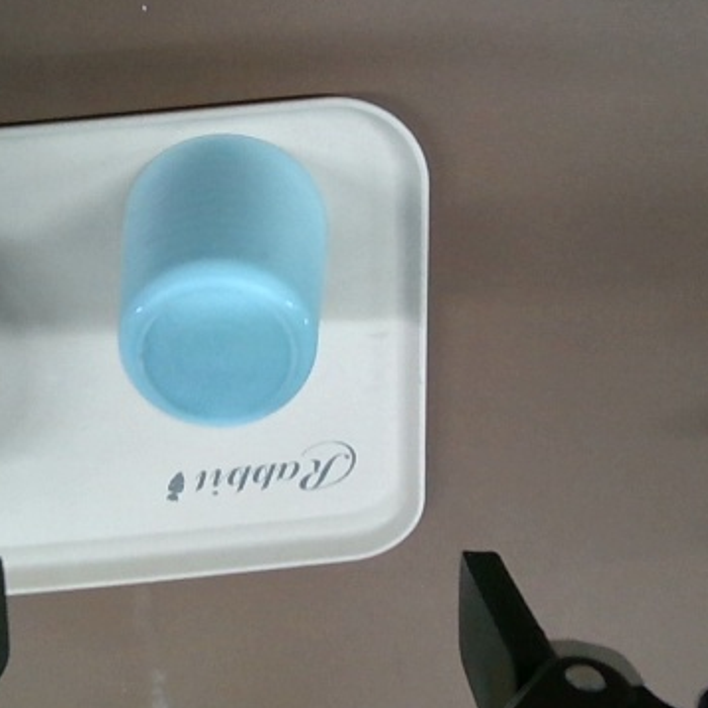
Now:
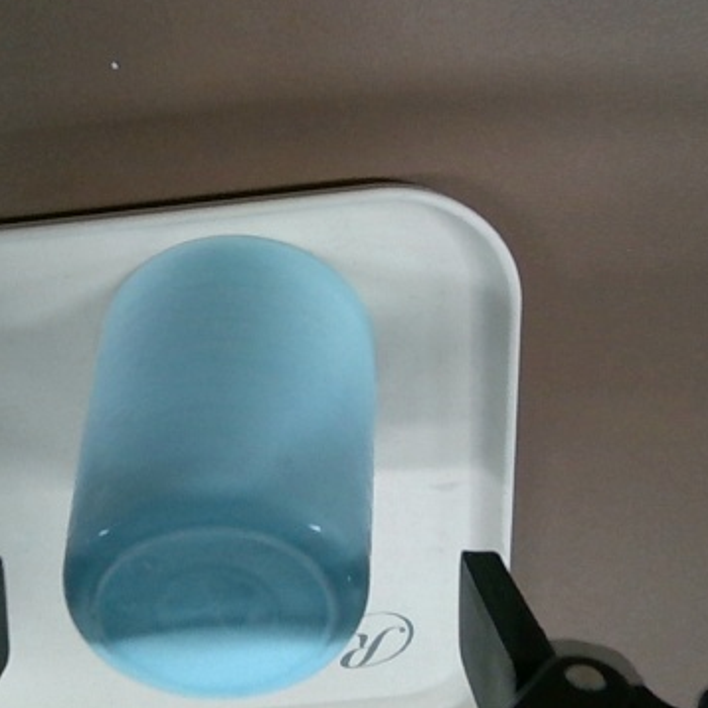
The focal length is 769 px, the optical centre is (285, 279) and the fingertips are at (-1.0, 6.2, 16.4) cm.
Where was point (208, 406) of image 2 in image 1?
[213, 225]
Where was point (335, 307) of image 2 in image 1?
[297, 182]
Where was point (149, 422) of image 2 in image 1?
[174, 235]
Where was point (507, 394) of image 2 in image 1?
[421, 258]
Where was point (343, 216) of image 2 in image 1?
[303, 120]
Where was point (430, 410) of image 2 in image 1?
[366, 274]
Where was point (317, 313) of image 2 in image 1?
[285, 182]
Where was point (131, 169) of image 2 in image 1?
[151, 83]
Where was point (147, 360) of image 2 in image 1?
[168, 206]
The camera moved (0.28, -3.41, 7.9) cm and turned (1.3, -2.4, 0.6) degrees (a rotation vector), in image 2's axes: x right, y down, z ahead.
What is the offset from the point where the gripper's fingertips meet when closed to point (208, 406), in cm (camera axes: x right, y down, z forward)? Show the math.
In image 1: (213, 225)
Lens distortion: small
With the camera's turn undone = (213, 225) rotated by (-1.3, 2.4, -0.6) degrees = (245, 243)
Disparity in y = 243 − 406 = -163 px
Pixels from centre = 243 − 279 = -36 px
Depth = (focal length × move down − pixels from centre × move ahead) ÷ disparity = (769 × (-3.41) − (-36) × 7.9) ÷ (-163) = (-2622.29 − (-284.4)) ÷ (-163) = -2337.89 ÷ (-163) = 14.3 cm
Right of the camera = (x − centre x) × depth ÷ focal length = (208 − 285) × 14.3 ÷ 769 = -1.4 cm
Down from the camera = (y − centre y) × depth ÷ focal length = (406 − 279) × 14.3 ÷ 769 = 2.4 cm
From the fingertips = (right, down, depth) − fingertips = (-1.4, 2.4, 14.3) − (-1.0, 6.2, 16.4) = (-0.4, -3.8, -2.1) cm
Would closing now pinch that exact spot? no
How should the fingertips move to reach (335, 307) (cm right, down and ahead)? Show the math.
In image 1: (297, 182)
Lens distortion: small
With the camera's turn undone = (297, 182) rotated by (-1.3, 2.4, -0.6) degrees = (328, 199)
Disparity in y = 199 − 307 = -108 px
Pixels from centre = 199 − 279 = -80 px
Depth = (focal length × move down − pixels from centre × move ahead) ÷ disparity = (769 × (-3.41) − (-80) × 7.9) ÷ (-108) = (-2622.29 − (-632)) ÷ (-108) = -1990.29 ÷ (-108) = 18.4 cm
Right of the camera = (x − centre x) × depth ÷ focal length = (335 − 285) × 18.4 ÷ 769 = 1.2 cm
Down from the camera = (y − centre y) × depth ÷ focal length = (307 − 279) × 18.4 ÷ 769 = 0.7 cm
From the fingertips = (right, down, depth) − fingertips = (1.2, 0.7, 18.4) − (-1.0, 6.2, 16.4) = (2.2, -5.5, 2.0) cm
Would closing now pinch that exact spot? no
